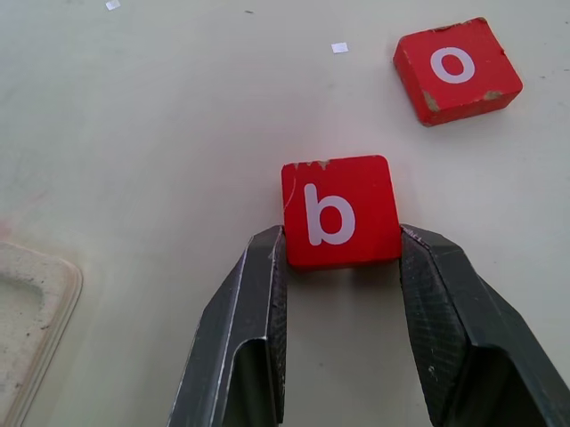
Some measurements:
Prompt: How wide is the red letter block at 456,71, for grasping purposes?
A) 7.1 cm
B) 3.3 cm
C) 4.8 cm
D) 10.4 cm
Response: B)

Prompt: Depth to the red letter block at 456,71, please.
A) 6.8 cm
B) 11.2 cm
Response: B)

